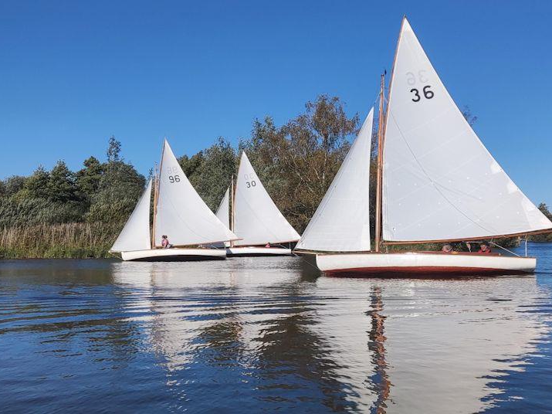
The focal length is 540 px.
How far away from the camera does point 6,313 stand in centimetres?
1268

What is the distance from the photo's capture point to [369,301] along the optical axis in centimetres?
1454

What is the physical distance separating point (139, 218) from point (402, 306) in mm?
29202

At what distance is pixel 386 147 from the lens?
971 inches

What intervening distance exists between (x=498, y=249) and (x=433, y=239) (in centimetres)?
4098

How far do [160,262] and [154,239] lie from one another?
187 centimetres

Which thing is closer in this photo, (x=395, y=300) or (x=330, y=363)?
(x=330, y=363)

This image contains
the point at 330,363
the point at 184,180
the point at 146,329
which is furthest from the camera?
the point at 184,180

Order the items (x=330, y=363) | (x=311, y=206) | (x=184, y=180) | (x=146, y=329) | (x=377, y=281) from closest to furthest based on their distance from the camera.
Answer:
(x=330, y=363) → (x=146, y=329) → (x=377, y=281) → (x=184, y=180) → (x=311, y=206)

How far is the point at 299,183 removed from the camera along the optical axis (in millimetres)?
58239

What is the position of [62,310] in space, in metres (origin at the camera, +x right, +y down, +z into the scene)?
(-5.24, 2.54, 13.30)

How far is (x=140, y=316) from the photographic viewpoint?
12.2 metres

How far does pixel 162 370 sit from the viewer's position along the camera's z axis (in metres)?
7.28

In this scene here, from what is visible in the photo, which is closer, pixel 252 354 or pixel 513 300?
pixel 252 354

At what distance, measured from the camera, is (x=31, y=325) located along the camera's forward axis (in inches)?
435

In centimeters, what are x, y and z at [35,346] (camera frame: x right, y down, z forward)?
(-397, 230, 893)

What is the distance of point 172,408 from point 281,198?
52.7 m

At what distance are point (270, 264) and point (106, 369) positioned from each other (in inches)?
1142

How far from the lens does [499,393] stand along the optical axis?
20.1 ft

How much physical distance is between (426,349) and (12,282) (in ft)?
59.2

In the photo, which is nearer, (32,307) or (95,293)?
(32,307)

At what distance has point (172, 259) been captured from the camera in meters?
40.2

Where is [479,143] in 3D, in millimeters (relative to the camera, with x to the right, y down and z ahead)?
(8996, -2811, 23428)
